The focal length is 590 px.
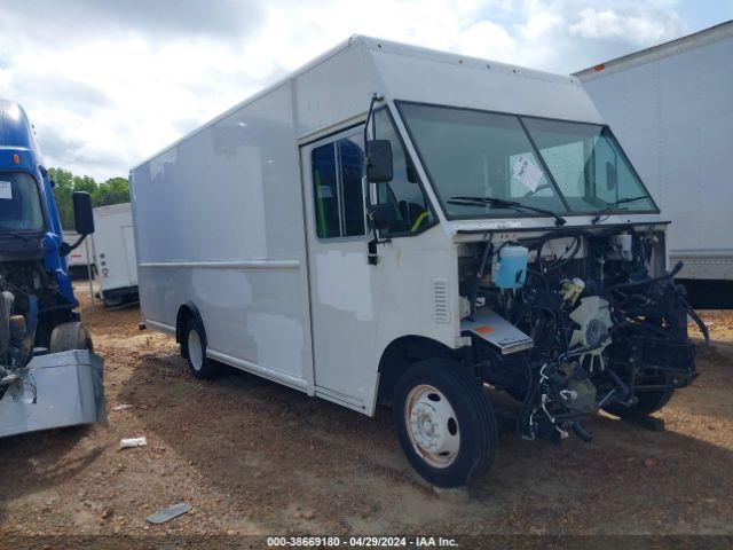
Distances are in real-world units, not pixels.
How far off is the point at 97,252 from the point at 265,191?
41.6ft

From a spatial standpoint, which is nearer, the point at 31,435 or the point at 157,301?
the point at 31,435

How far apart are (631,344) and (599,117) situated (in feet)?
7.13

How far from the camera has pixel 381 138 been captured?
4109 millimetres

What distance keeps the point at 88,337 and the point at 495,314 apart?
469cm

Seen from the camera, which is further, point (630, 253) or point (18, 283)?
point (18, 283)

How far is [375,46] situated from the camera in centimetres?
415

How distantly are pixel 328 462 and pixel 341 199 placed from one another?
6.77ft

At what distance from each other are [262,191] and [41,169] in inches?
132

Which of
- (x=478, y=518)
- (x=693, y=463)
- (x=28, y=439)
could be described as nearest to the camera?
(x=478, y=518)

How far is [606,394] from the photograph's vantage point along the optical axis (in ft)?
13.4

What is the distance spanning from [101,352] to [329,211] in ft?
23.0

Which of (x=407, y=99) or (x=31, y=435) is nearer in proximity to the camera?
(x=407, y=99)

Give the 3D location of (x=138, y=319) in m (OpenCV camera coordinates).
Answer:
(-5.76, 1.11, 14.76)

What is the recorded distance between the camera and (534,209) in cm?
412

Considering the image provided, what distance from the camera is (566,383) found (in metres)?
3.75

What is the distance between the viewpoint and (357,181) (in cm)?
440

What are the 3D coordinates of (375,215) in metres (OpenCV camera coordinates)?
(0.06, -0.40, 4.00)

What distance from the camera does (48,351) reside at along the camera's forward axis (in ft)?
19.0

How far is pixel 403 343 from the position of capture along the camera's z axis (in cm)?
429

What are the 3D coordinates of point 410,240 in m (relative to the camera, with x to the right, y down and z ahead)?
(0.29, -0.23, 3.89)

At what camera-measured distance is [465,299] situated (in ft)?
12.4

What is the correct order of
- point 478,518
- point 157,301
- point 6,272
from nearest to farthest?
point 478,518, point 6,272, point 157,301
